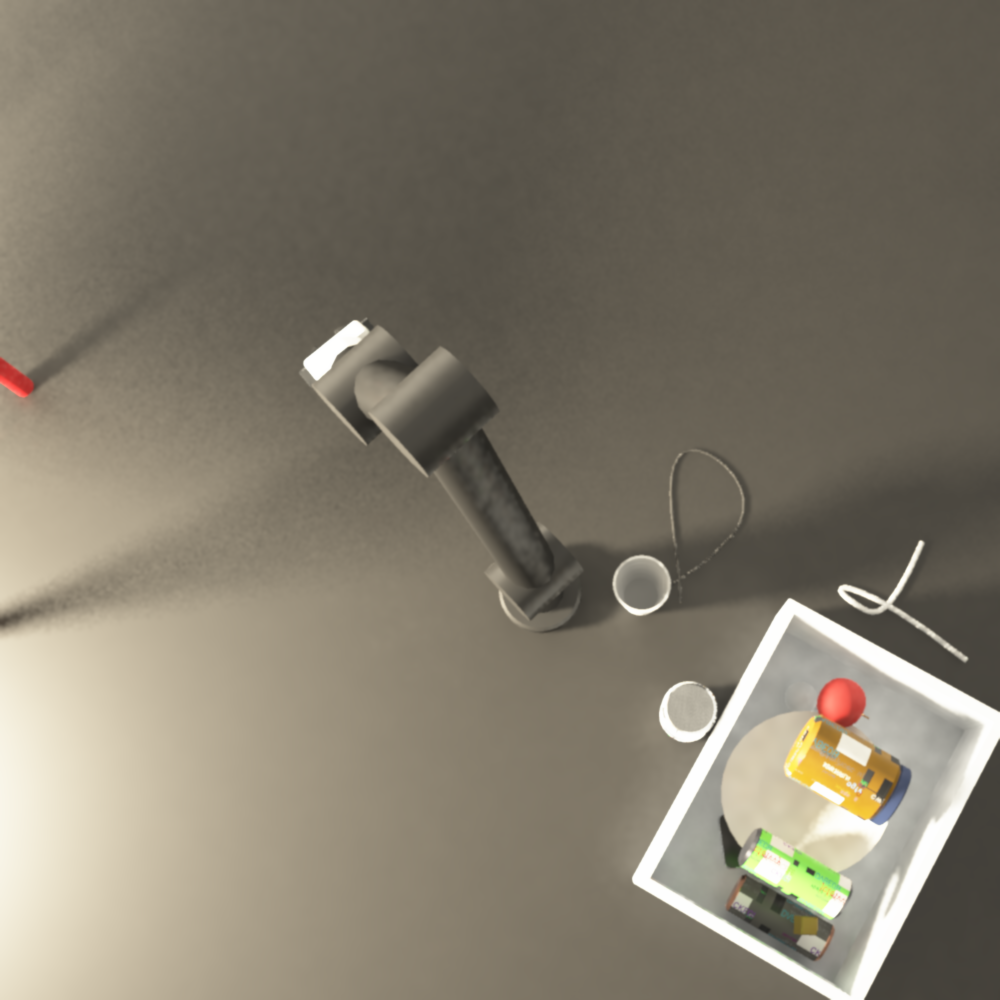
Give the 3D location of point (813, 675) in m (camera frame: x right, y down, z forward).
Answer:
(0.421, 0.236, 2.128)

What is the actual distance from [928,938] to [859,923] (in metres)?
0.09

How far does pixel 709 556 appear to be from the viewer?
2170 millimetres

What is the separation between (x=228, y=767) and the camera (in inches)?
85.20

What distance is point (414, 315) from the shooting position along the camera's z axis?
227.4 centimetres

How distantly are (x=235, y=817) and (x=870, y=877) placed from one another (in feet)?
2.78

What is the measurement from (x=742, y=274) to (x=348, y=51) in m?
0.68

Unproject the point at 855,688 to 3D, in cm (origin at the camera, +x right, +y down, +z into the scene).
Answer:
(44.7, 23.7, 199.2)

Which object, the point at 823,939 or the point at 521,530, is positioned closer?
the point at 521,530

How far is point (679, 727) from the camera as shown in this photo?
1996 millimetres

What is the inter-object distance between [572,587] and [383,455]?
33.2 cm

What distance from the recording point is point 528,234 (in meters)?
2.29

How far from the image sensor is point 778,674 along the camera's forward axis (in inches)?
83.92

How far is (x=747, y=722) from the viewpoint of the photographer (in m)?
2.12

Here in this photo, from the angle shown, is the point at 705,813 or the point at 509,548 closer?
the point at 509,548

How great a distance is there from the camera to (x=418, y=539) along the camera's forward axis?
7.245 ft

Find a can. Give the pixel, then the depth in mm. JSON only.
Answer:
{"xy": [796, 873], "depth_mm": 1911}
